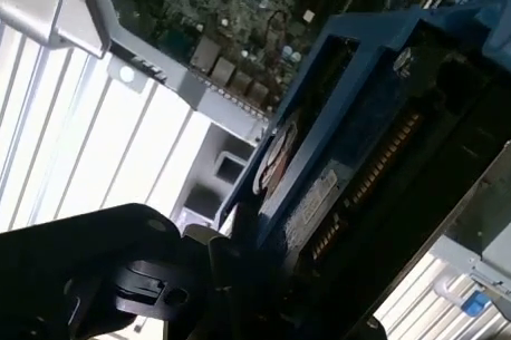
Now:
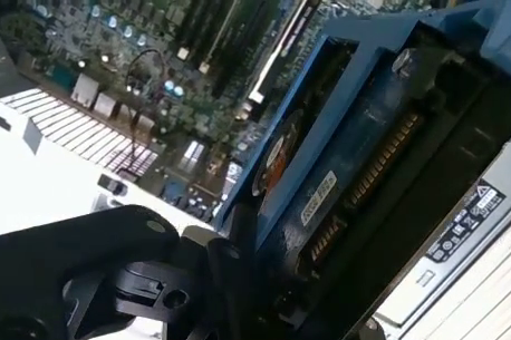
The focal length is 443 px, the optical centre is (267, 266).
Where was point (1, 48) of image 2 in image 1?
[131, 6]
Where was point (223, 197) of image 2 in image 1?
hidden
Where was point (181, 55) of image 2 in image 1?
[307, 18]
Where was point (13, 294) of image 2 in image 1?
on the gripper
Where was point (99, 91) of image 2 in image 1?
[219, 56]
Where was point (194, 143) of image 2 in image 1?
hidden
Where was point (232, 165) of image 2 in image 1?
hidden
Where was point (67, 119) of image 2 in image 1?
hidden
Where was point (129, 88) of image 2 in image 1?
[246, 54]
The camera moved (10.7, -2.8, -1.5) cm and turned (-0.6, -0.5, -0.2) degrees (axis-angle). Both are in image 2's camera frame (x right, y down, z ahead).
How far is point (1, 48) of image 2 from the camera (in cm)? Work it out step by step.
Same point in image 1: (131, 6)
Lens distortion: small
Without the rotation = (131, 6) rotated by (0.6, 0.5, 0.2) degrees = (135, 0)
Disparity in x = 135 - 1 = 134 px
Pixels from centre = 135 - 267 = -132 px
Depth = (focal length × move right - pixels from centre × move ahead) / disparity = (443 × 10.7 - (-132) × (-1.5)) / 134 = (4740.1 - 198) / 134 = 4542.1 / 134 = 33.9 cm
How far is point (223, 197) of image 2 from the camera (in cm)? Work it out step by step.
Same point in image 1: hidden, so can't triangulate
Depth by eye ≈ 34.3 cm
